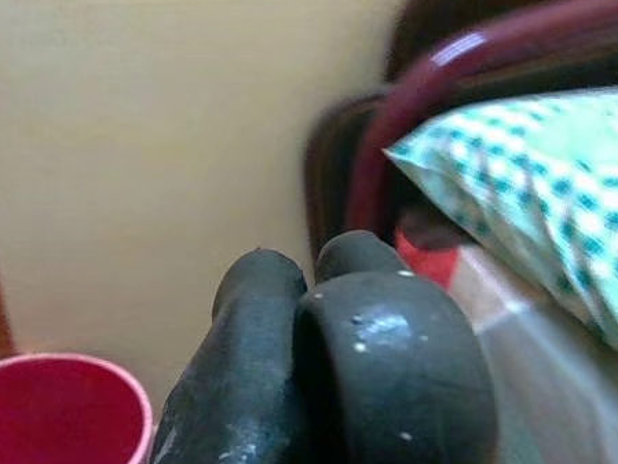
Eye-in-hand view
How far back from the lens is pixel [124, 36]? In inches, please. Roughly 23.2 in from the viewpoint.
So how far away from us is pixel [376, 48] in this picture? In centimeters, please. 69.2 cm or so.
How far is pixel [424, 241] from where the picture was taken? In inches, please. The camera is 23.5 in from pixel [424, 241].
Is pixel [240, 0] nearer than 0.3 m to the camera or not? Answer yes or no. no
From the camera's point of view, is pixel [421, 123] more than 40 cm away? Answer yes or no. yes
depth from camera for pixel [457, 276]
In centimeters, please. I'd say 55.2 cm.
